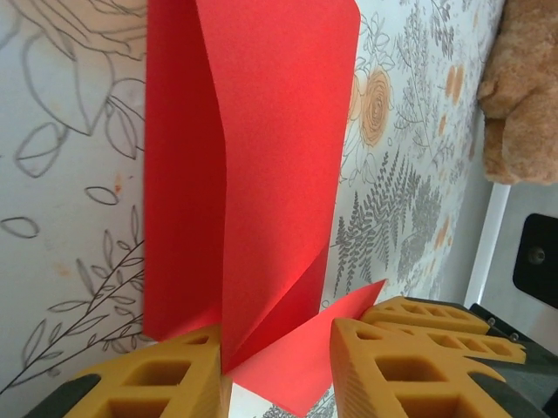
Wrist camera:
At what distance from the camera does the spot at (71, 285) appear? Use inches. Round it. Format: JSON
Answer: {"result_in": 3}
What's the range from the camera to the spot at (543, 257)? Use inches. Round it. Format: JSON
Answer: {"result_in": 7}
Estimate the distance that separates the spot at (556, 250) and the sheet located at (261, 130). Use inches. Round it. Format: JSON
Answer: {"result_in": 6}
